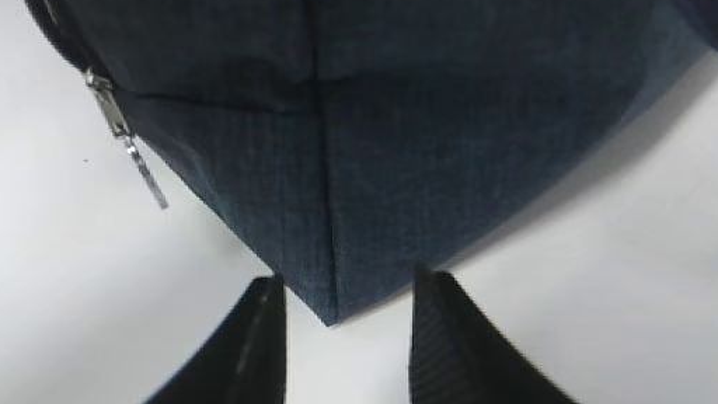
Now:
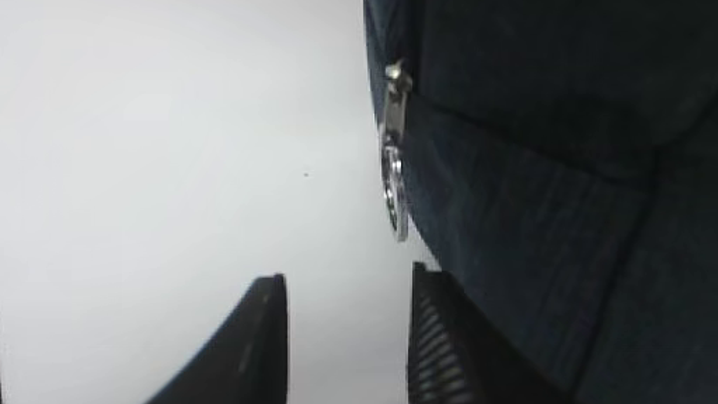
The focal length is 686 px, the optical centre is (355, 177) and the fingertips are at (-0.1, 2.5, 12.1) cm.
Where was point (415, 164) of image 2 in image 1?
[155, 141]
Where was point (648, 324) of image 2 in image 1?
[363, 211]
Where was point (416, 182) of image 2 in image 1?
[166, 154]
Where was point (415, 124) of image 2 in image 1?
[133, 111]
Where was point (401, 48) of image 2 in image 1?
[84, 58]
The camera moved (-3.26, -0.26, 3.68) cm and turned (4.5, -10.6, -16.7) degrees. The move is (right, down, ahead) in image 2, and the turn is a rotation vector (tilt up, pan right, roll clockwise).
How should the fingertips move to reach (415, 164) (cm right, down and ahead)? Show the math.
In image 1: (155, 141)
Lens distortion: small
With the camera's turn undone = (155, 141) rotated by (-4.5, 10.6, 16.7) degrees = (296, 159)
Parallax in x = 296 - 415 = -119 px
Pixels from centre = 296 - 355 = -59 px
Depth = (focal length · move right - pixels from centre · move ahead) / parallax = (686 · (-3.26) - (-59) · 3.68) / (-119) = (-2236.36 - (-217.12)) / (-119) = -2019.24 / (-119) = 17.0 cm
Right of the camera = (x - centre x) · depth / focal length = (415 - 355) · 17.0 / 686 = 1.5 cm
Down from the camera = (y - centre y) · depth / focal length = (164 - 177) · 17.0 / 686 = -0.3 cm
Offset = (right, down, depth) - fingertips = (1.5, -0.3, 17.0) - (-0.1, 2.5, 12.1) = (1.6, -2.8, 4.9) cm
Between the fingers? no
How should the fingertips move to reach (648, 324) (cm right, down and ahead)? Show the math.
In image 1: (363, 211)
Lens distortion: small
With the camera's turn undone = (363, 211) rotated by (-4.5, 10.6, 16.7) degrees = (472, 285)
Parallax in x = 472 - 648 = -176 px
Pixels from centre = 472 - 355 = 117 px
Depth = (focal length · move right - pixels from centre · move ahead) / parallax = (686 · (-3.26) - 117 · 3.68) / (-176) = (-2236.36 - 430.56) / (-176) = -2666.92 / (-176) = 15.2 cm
Right of the camera = (x - centre x) · depth / focal length = (648 - 355) · 15.2 / 686 = 6.5 cm
Down from the camera = (y - centre y) · depth / focal length = (324 - 177) · 15.2 / 686 = 3.3 cm
Offset = (right, down, depth) - fingertips = (6.5, 3.3, 15.2) - (-0.1, 2.5, 12.1) = (6.6, 0.8, 3.1) cm
Between the fingers? no
